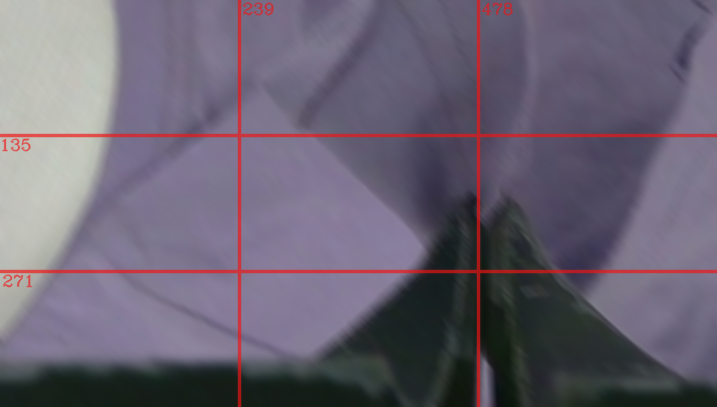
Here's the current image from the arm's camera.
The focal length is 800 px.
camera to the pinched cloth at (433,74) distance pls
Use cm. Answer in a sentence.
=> The camera is 16.9 centimetres from the pinched cloth at (433,74).
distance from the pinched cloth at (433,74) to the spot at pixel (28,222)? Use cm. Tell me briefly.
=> ~17.8 centimetres
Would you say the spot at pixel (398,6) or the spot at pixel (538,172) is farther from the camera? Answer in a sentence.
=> I think the spot at pixel (538,172).
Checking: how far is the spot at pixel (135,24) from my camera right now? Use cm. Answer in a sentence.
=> I'd estimate 27.5 centimetres.
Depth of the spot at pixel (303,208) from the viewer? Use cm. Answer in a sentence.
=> It's roughly 28.4 centimetres from the lens.
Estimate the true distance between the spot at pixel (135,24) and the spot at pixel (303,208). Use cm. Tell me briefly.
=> Estimated: 8.2 centimetres.
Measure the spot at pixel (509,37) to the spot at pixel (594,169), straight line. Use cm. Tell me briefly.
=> Just about 12.0 centimetres.
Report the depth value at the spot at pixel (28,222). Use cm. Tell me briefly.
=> Estimated at 29.3 centimetres.
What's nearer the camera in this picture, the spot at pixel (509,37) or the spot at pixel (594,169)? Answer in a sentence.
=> That would be the spot at pixel (509,37).
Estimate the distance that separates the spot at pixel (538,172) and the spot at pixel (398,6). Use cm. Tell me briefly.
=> ~12.4 centimetres
